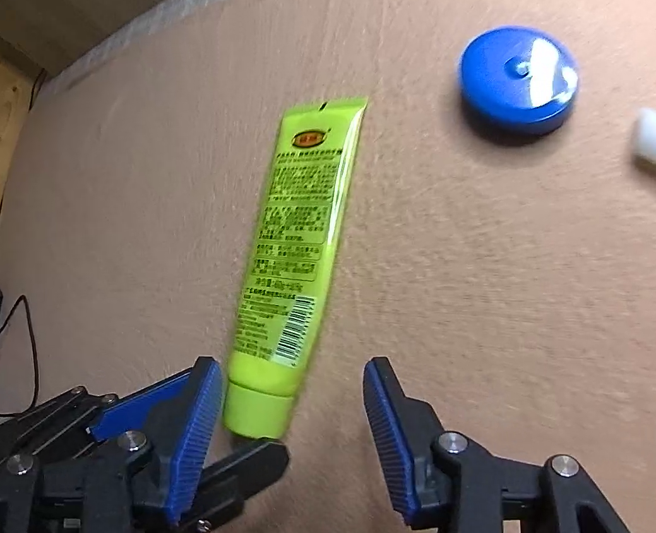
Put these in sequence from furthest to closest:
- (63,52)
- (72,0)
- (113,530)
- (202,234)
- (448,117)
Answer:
1. (63,52)
2. (72,0)
3. (202,234)
4. (448,117)
5. (113,530)

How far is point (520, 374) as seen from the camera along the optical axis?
123 millimetres

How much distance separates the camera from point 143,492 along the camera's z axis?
61mm

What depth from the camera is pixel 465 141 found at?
0.479ft

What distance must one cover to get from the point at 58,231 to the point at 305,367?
0.956 ft

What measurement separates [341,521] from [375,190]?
0.141 metres

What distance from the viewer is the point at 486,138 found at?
0.142 m

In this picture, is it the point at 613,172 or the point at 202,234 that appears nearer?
the point at 613,172

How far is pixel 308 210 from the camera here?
6.33 inches

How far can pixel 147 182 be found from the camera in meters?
0.238

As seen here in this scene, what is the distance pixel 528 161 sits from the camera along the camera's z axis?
0.133 metres

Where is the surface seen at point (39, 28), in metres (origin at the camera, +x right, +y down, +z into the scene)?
(-0.359, -0.310, 0.326)

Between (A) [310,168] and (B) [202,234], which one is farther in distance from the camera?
(B) [202,234]

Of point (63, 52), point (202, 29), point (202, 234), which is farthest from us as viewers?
point (63, 52)

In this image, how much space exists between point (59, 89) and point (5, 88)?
0.518ft

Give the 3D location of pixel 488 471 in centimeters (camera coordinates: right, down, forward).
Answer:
(3.4, 4.2, 6.8)

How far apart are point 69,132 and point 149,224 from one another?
0.741ft

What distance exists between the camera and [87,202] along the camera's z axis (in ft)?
0.910

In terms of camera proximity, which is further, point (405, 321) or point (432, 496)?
point (405, 321)

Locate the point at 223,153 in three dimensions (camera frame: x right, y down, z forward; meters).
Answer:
(-0.058, -0.064, 0.207)

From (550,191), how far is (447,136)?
0.158ft

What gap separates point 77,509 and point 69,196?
1.075 feet

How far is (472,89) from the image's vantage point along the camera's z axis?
134 mm
